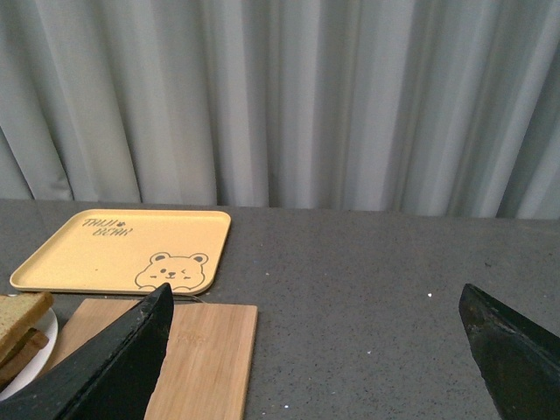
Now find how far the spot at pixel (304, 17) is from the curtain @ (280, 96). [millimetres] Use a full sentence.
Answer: Taking depth into account, the curtain @ (280, 96) and the spot at pixel (304, 17) are 141 mm apart.
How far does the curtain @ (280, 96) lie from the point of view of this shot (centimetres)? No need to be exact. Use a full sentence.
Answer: In camera coordinates, the curtain @ (280, 96) has a depth of 66 cm.
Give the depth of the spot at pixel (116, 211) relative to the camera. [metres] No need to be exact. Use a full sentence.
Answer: In camera coordinates, the spot at pixel (116, 211) has a depth of 0.70 m.
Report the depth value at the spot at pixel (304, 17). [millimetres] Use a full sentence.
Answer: The distance from the camera to the spot at pixel (304, 17) is 564 mm.
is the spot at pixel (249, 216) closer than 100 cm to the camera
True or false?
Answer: true
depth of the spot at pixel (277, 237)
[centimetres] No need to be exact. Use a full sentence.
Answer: The distance between the lens and the spot at pixel (277, 237) is 63 cm.
